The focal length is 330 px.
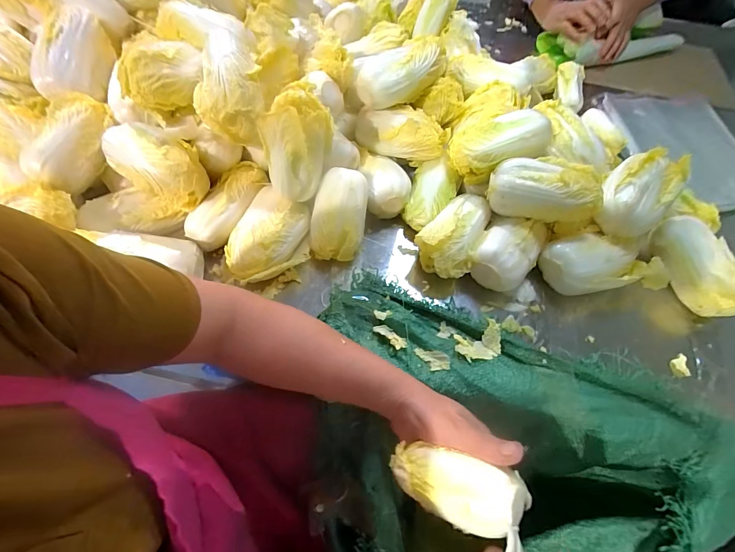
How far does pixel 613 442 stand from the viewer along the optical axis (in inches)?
13.74

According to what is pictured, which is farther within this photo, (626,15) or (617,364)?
(626,15)

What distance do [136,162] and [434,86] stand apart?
40.0 cm

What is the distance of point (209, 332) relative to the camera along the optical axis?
1.009 ft

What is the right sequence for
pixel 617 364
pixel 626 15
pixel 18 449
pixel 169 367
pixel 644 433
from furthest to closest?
1. pixel 626 15
2. pixel 169 367
3. pixel 617 364
4. pixel 644 433
5. pixel 18 449

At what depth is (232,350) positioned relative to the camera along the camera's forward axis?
1.040 ft

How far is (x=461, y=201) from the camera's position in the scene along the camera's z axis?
1.508ft

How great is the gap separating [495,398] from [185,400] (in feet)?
1.251

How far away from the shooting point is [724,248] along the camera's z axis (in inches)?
16.55

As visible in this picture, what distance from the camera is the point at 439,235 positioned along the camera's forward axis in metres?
0.416

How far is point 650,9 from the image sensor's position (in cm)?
75.7

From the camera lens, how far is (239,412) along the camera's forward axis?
0.440 meters

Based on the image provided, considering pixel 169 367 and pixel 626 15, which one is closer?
pixel 169 367

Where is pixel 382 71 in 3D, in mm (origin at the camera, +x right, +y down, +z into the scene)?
(19, -269, 437)

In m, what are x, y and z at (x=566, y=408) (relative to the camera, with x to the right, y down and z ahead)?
(0.212, 0.141, 0.354)

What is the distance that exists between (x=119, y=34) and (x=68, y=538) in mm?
629

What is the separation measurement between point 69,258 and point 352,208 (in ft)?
0.970

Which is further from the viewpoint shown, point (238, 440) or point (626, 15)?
point (626, 15)

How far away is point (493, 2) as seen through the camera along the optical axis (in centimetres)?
88.6

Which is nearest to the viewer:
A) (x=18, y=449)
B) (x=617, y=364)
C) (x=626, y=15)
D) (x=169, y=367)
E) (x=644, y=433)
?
(x=18, y=449)

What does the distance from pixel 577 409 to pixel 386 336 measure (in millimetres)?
217

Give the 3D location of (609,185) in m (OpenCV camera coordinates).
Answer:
(0.308, -0.116, 0.424)

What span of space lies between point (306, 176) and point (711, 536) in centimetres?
56.6
